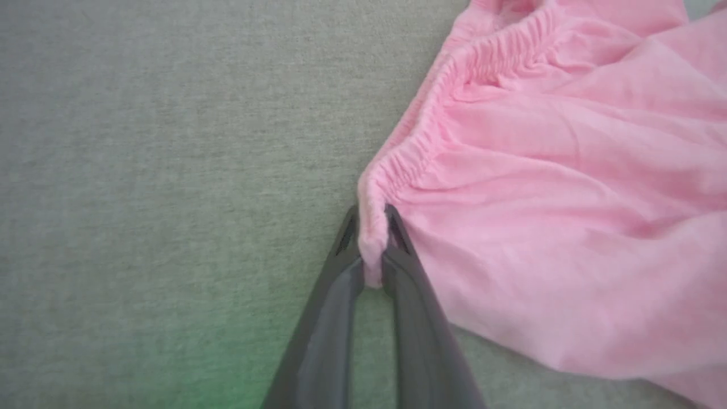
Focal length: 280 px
[INFO] pixel (258, 153) z-depth: 11.1 cm
[INFO] pixel (89, 15) range from camera: 13.5 cm
[INFO] pixel (91, 175) distance from lens: 10.2 cm
[INFO] dist pixel (496, 84) to pixel (251, 209): 14.1 cm
[INFO] pixel (496, 84) vs pixel (181, 371) closest: pixel (181, 371)
[INFO] range to pixel (251, 209): 10.3 cm
